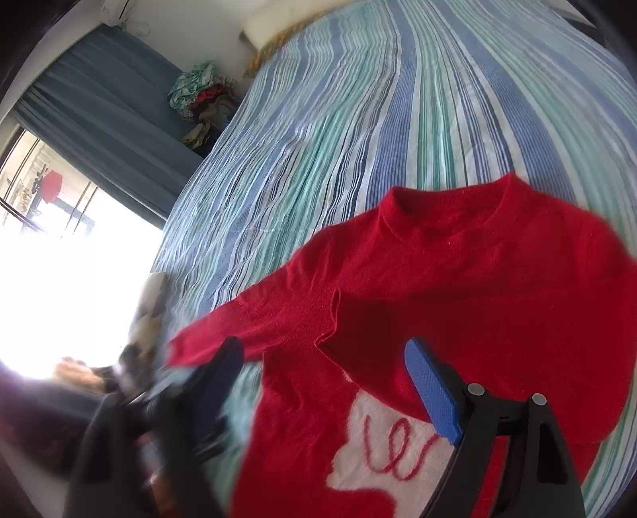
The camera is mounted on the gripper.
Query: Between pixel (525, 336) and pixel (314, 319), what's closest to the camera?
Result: Pixel (525, 336)
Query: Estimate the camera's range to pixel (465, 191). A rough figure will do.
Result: About 19 cm
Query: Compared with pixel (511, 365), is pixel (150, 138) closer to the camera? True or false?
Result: False
